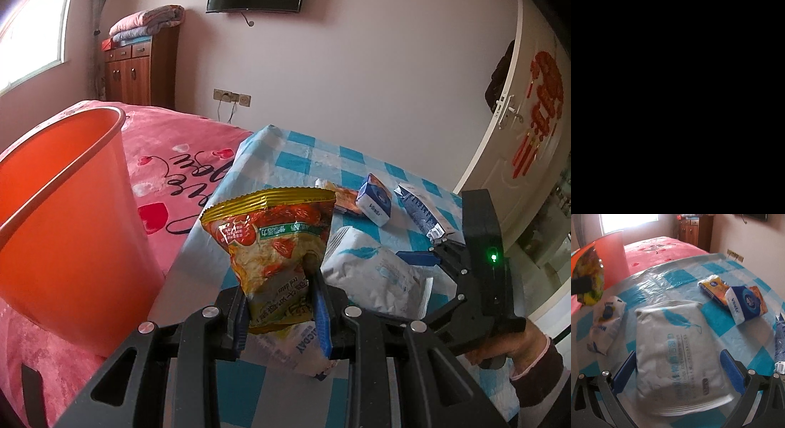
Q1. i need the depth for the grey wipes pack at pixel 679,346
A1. Looks like 9.4 centimeters.

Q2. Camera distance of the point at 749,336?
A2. I'd say 12.2 centimeters.

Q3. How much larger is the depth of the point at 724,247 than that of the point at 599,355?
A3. Just about 110.6 centimeters.

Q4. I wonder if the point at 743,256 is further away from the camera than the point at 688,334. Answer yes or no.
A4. yes

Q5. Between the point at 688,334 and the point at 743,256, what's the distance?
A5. That's roughly 157.2 centimeters.

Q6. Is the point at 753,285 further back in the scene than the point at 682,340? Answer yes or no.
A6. yes

